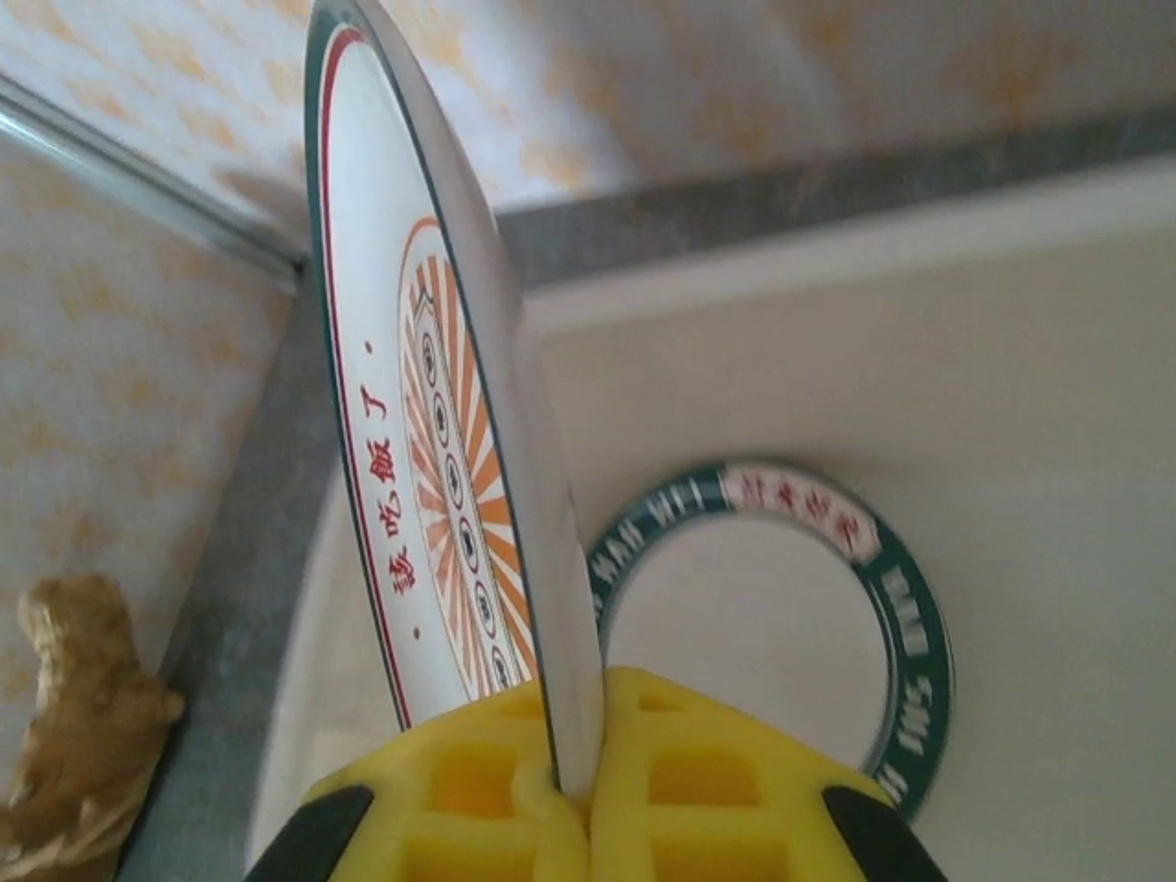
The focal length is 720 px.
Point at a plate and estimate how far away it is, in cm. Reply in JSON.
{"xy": [748, 583], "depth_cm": 31.3}
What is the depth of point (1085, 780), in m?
0.262
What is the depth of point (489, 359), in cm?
6.8
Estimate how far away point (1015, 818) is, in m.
0.269
